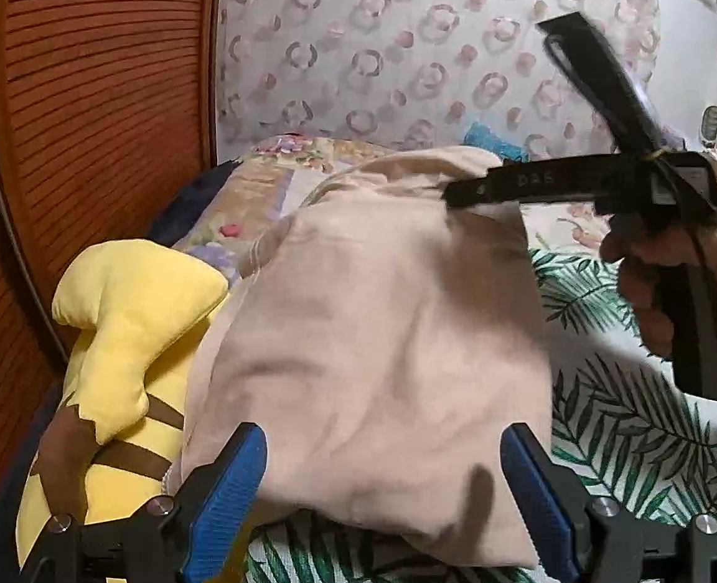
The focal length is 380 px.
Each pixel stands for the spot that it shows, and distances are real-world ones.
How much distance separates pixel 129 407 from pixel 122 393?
1.1 cm

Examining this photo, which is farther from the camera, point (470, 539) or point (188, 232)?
point (188, 232)

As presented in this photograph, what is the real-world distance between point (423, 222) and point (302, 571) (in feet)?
0.638

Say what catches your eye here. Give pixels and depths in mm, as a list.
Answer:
- beige garment (379, 362): 164 mm

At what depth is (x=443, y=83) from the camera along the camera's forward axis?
1634 mm

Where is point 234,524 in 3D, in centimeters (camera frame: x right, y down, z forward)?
(-3.3, 5.8, 8.2)

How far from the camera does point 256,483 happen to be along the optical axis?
103 mm

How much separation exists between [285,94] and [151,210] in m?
1.228

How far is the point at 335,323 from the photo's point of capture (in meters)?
0.174

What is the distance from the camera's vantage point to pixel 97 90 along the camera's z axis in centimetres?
48.3

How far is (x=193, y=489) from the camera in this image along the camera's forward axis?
7.6 cm

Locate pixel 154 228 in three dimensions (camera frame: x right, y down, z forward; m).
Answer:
(-0.396, -0.130, 0.669)

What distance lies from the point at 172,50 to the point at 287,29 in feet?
3.554

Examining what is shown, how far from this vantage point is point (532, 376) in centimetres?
16.6

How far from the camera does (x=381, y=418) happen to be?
5.75 inches

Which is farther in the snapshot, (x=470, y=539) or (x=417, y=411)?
(x=417, y=411)

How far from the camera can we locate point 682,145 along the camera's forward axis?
4.391ft

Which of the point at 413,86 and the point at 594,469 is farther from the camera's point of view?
the point at 413,86
